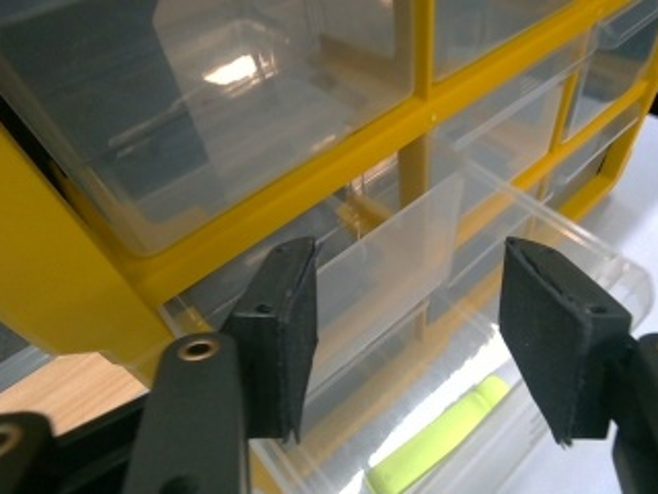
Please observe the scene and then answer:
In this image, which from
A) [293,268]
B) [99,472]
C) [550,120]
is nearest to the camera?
[99,472]

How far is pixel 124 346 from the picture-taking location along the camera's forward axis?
13.0cm

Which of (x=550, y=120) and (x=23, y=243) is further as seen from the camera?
(x=550, y=120)

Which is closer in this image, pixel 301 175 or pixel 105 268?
pixel 105 268

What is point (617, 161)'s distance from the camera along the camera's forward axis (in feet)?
1.223

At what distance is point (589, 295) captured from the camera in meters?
0.074

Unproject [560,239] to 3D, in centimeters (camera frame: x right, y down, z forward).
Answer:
(7.6, -0.2, 14.0)

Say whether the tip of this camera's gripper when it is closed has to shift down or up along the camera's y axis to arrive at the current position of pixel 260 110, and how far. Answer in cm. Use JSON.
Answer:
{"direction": "up", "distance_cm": 4.7}

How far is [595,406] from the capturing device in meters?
0.072

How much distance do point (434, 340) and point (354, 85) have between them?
219 millimetres

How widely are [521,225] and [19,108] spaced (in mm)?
149

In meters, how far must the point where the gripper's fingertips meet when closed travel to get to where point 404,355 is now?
0.208

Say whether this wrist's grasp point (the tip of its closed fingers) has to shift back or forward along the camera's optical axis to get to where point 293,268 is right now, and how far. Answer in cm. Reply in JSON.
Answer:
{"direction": "back", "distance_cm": 2.1}

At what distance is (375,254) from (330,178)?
34 millimetres

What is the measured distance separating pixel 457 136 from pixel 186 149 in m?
0.114

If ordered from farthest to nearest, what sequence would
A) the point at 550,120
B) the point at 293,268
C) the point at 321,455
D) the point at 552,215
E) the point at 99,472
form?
the point at 321,455
the point at 550,120
the point at 552,215
the point at 293,268
the point at 99,472

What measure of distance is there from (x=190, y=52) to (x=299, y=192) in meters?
0.054

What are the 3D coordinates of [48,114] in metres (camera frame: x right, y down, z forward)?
(-0.058, -0.028, 0.098)

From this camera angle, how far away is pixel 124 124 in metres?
0.108

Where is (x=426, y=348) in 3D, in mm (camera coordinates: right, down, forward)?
(70, 73, 314)

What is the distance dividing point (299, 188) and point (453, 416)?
0.108 meters

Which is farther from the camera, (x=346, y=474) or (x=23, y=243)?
(x=346, y=474)

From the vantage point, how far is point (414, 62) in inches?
6.23

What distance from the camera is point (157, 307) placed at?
0.135 metres

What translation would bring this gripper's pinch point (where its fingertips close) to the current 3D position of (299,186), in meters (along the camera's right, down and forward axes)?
(-0.028, -0.027, 0.035)

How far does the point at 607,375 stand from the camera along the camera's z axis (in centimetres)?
7.0

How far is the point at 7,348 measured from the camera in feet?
3.898
